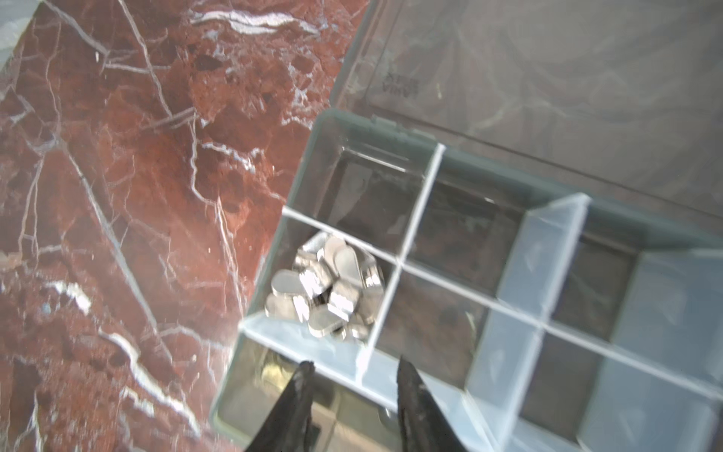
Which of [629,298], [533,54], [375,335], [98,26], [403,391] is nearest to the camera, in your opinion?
[403,391]

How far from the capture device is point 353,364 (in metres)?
0.146

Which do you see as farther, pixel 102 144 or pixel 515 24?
pixel 102 144

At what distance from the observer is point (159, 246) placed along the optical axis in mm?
223

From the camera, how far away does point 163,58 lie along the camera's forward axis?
23.6cm

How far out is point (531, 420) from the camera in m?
0.169

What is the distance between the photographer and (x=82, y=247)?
235 millimetres

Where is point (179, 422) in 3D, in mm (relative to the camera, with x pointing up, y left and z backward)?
(-150, 141, -209)

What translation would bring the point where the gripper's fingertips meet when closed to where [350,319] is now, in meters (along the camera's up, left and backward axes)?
(-0.004, 0.000, -0.066)

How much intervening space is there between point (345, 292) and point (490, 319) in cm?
10.1

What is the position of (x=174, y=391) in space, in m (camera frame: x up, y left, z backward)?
(-0.127, 0.148, -0.212)

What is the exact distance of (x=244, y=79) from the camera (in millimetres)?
222

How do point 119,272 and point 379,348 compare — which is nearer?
point 379,348

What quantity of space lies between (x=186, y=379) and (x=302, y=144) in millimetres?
205

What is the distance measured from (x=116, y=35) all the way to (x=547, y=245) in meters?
0.394

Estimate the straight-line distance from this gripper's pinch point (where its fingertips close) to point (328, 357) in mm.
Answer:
54

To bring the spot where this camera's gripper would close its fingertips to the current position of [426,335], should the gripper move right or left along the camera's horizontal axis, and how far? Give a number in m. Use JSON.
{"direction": "right", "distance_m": 0.055}

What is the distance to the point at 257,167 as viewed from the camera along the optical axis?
214 mm

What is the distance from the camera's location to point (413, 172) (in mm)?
190

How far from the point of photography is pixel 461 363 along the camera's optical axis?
0.178m

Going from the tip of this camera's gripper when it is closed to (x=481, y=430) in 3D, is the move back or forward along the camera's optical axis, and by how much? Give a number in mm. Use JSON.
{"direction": "forward", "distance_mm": 40}

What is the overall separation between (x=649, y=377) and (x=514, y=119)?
161mm

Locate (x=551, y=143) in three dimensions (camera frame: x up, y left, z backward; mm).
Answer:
(55, -141, -179)

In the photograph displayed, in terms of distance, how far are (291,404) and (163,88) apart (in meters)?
0.279

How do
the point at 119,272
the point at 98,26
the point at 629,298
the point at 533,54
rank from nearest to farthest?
the point at 629,298 < the point at 533,54 < the point at 119,272 < the point at 98,26

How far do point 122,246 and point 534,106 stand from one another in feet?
1.160

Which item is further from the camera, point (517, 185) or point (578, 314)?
point (578, 314)
